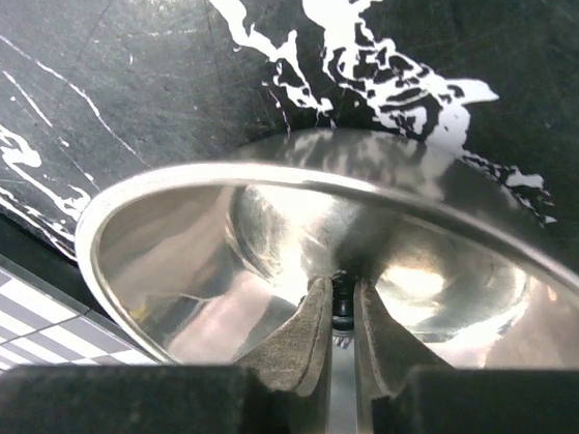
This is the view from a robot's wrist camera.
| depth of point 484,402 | 0.030 meters |
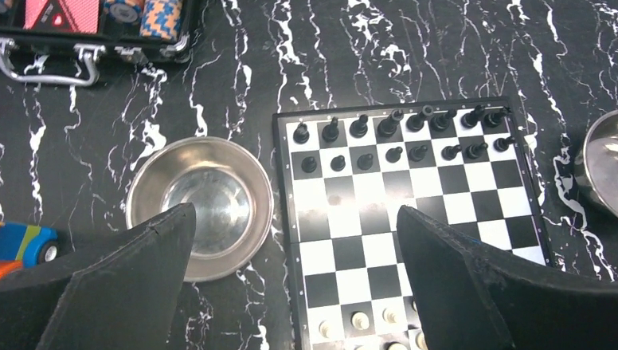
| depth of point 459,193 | 0.377 meters |
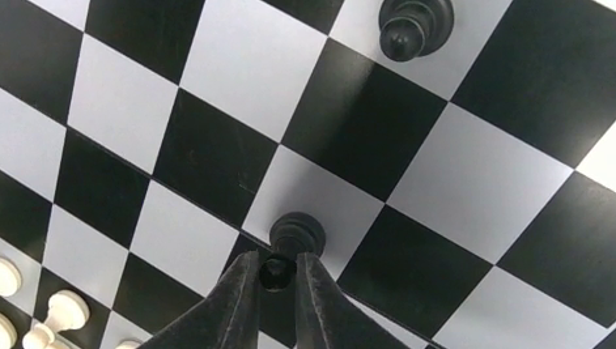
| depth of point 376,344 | 0.085 meters |
